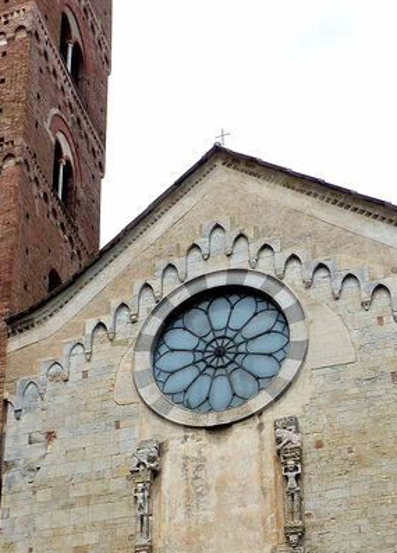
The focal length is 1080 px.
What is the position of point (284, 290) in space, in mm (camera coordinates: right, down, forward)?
(1265, 206, 15784)

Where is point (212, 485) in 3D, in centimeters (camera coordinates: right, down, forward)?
(19, 286, 1462)

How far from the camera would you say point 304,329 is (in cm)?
1535

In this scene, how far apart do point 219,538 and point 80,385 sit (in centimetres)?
352

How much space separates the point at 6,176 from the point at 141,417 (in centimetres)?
584

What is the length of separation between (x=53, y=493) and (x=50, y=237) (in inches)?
239

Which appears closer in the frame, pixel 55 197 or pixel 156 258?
pixel 156 258

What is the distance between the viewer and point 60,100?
22.0 meters

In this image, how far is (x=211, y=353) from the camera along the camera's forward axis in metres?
15.8

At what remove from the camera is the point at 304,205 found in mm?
16465

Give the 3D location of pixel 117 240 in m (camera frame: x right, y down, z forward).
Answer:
(-1.29, -0.57, 17.30)

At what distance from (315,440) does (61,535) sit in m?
3.89

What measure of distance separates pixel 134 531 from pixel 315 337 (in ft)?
12.2

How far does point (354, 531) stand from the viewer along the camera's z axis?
13.6m

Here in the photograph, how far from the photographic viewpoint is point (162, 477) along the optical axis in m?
14.9

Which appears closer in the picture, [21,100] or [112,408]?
[112,408]

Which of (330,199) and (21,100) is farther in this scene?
(21,100)

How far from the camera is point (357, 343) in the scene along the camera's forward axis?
49.0ft

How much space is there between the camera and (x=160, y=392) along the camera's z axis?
1567 cm

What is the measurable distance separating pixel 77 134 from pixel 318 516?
455 inches

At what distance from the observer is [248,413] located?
14.9m
